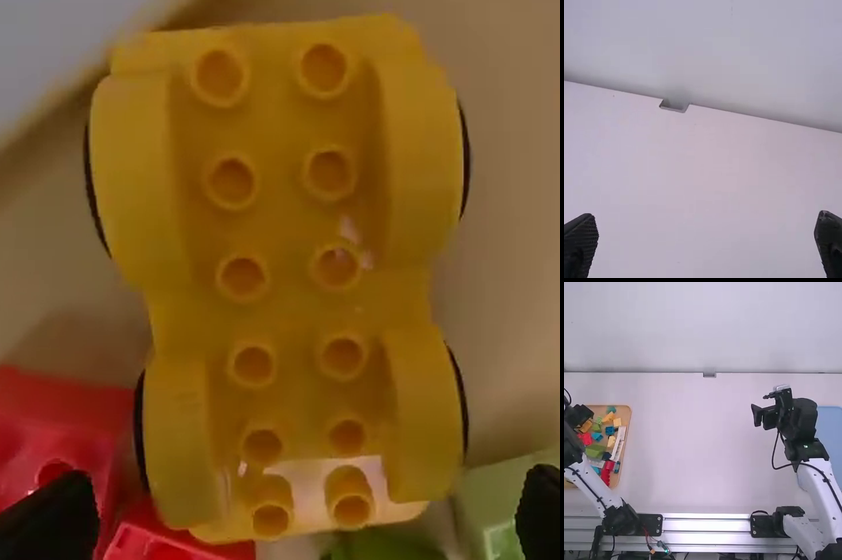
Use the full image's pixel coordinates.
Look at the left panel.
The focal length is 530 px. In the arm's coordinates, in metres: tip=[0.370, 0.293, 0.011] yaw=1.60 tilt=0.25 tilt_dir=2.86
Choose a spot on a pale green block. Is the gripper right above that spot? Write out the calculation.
Pale green block: at (494, 492)
Where the gripper would land: (308, 486)
Gap right in the image ~ 0.045 m
Gap up in the image ~ -0.014 m
Image right, in the arm's axes = (cos(yaw), sin(yaw)) = (cos(1.60), sin(1.60)) = (-0.029, 1.000)
Image up, in the arm's axes = (-sin(yaw), cos(yaw)) = (-1.000, -0.029)
Move = gap right * image right + gap up * image up = 0.045 * (-0.029, 1.000) + (-0.014) * (-1.000, -0.029) = (0.013, 0.045) m
Goal = tip + move = (0.370, 0.293) + (0.013, 0.045) = (0.383, 0.338) m
Distance to move = sqrt(0.013**2 + 0.045**2) = 0.047 m
Lined up (within 0.02 m)? 0.047 >= 0.02, so no
